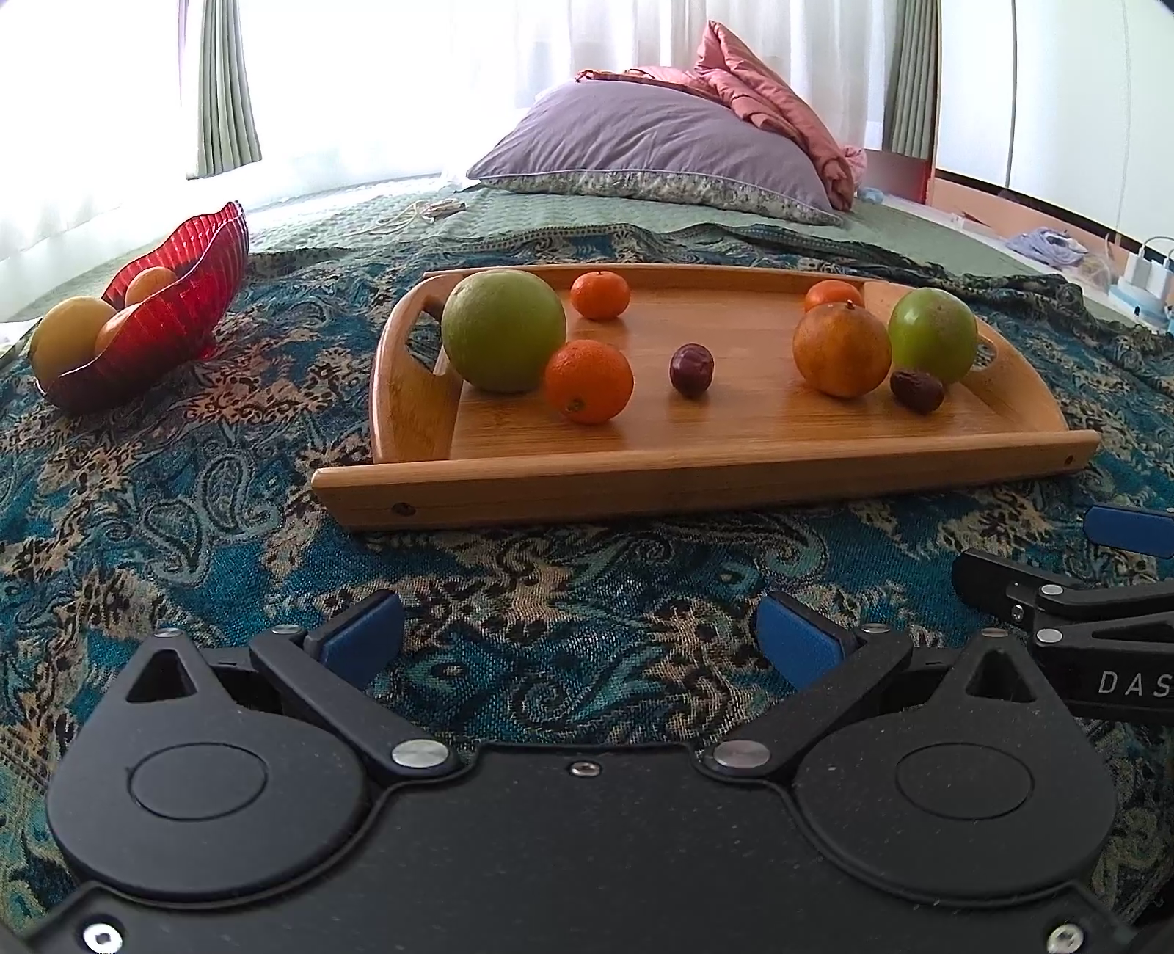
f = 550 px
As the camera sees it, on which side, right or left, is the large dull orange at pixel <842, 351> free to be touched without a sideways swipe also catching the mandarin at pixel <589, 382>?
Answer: right
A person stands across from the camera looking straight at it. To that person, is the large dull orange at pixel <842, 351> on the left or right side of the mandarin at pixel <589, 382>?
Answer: left
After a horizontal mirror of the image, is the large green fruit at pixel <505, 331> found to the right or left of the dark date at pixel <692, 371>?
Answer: right
